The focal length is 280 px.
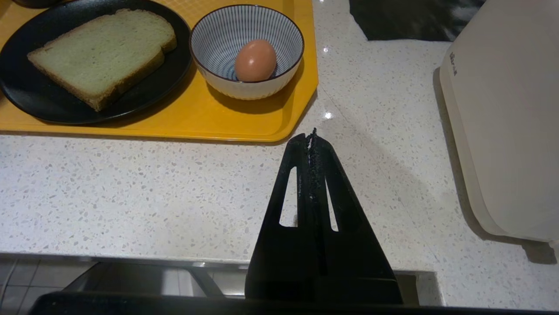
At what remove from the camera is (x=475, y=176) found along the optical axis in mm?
251

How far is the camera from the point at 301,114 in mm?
298

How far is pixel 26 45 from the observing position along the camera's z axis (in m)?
0.318

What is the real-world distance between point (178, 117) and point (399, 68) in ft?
0.933

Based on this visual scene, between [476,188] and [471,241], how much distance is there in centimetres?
5.6

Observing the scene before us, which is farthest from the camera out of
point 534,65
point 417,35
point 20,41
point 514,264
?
point 417,35

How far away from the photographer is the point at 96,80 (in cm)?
28.7

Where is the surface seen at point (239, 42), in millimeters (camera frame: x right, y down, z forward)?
(-48, -136, 325)

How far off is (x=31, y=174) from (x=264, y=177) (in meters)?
0.222

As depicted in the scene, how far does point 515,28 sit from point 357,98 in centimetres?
15.2

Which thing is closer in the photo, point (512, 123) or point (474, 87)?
point (512, 123)

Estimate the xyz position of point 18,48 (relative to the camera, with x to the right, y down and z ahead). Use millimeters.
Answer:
(-297, -126, 314)

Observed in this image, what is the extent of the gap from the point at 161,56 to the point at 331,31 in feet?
0.745

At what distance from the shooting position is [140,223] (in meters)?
0.252

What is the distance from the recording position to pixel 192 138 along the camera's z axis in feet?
0.964

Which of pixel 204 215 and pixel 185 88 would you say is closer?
pixel 204 215

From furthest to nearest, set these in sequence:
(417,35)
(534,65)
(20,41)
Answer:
(417,35)
(20,41)
(534,65)

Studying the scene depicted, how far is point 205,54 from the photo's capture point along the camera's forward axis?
299 millimetres

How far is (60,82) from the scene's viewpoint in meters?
0.290

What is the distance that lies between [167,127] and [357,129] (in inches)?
8.13

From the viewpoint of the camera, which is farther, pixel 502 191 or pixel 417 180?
pixel 417 180

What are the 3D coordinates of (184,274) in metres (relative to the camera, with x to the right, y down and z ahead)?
(-0.084, 0.099, 0.244)

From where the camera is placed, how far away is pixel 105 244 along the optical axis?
0.241 meters
